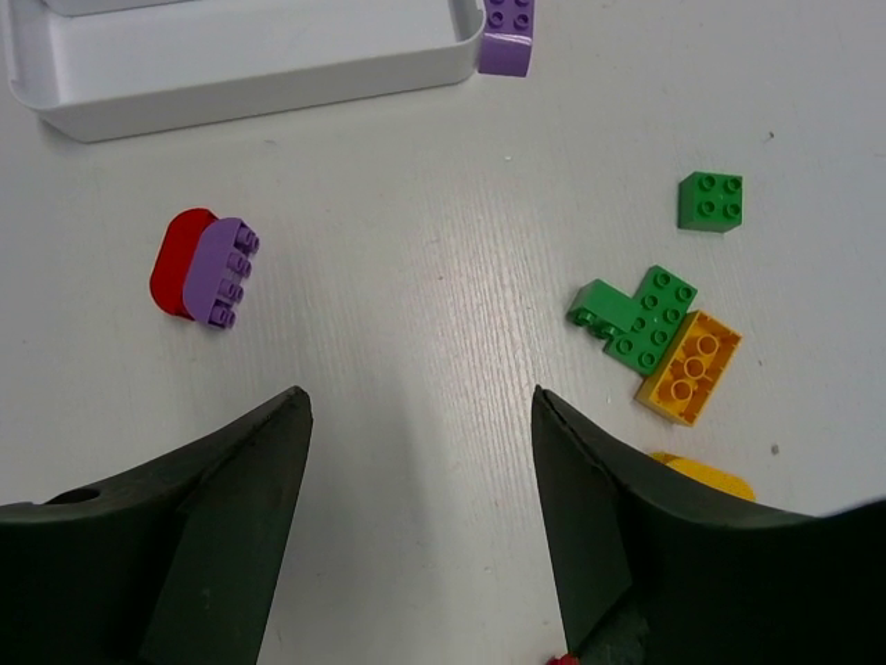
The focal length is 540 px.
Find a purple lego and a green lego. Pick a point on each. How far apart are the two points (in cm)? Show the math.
Purple lego: at (219, 263), depth ≈ 30.5 cm
Green lego: at (709, 194), depth ≈ 33.5 cm
Gap in the image plane ≈ 29.5 cm
Depth gap = 33.5 - 30.5 = 3.0 cm
Distance = √(gap in the image plane² + depth gap²) = √(29.5² + 3.0²) = 29.7 cm
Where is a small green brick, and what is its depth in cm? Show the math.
Position in the image: (601, 308)
Edges: (576, 295), (628, 326)
Span in pixels = √((628 - 576)² + (326 - 295)²) = 61 px
Real span ≈ 3.5 cm
Depth = focal length × real span / span in pixels = 540 × 3.5 / 61 = 31.0 cm
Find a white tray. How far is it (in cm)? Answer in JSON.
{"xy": [146, 69], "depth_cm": 34.1}
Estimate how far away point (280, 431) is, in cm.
12.3
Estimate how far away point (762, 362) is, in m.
0.347
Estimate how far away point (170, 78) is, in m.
0.342
